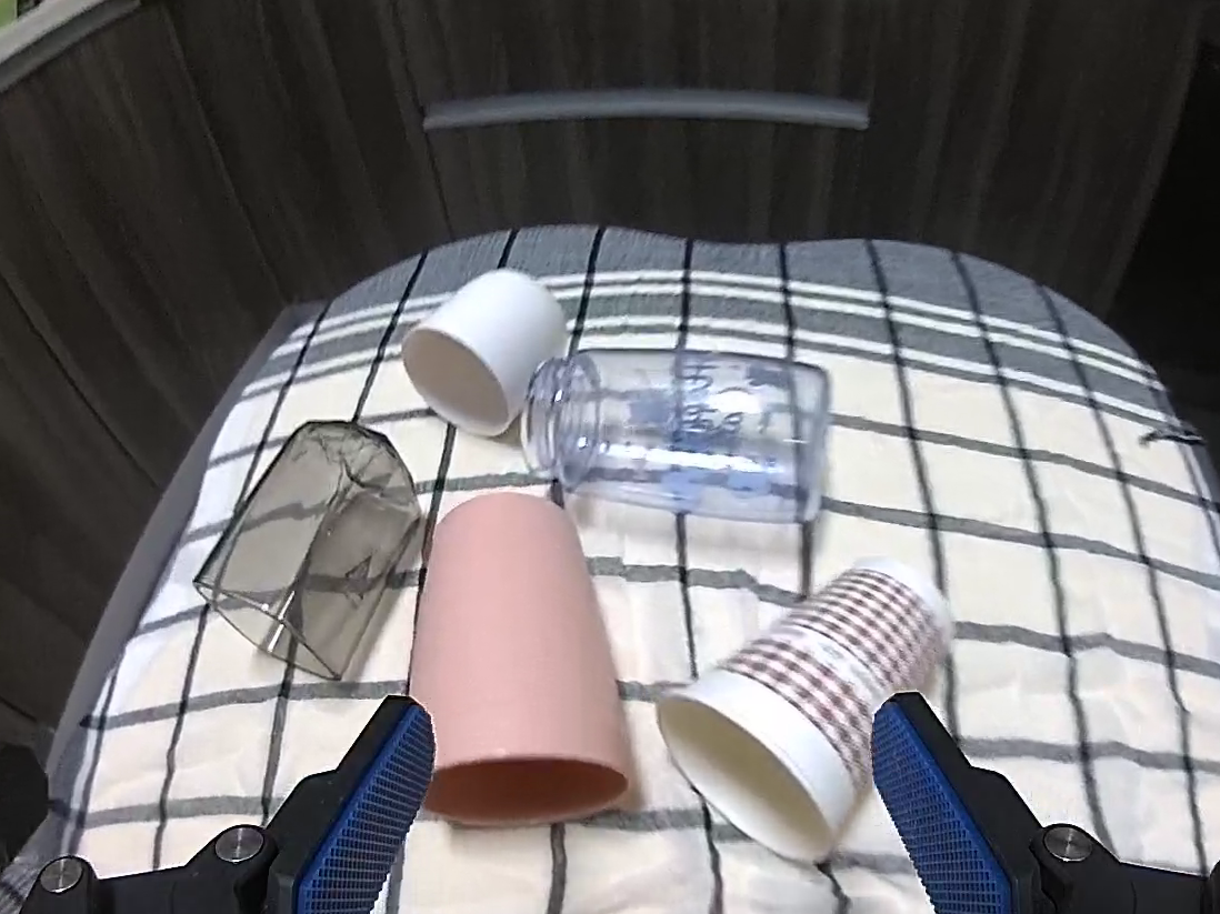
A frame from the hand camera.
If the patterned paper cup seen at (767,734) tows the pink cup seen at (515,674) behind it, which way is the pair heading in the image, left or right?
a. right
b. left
a.
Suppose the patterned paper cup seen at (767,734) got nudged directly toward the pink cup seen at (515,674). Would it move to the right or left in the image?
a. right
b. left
b.
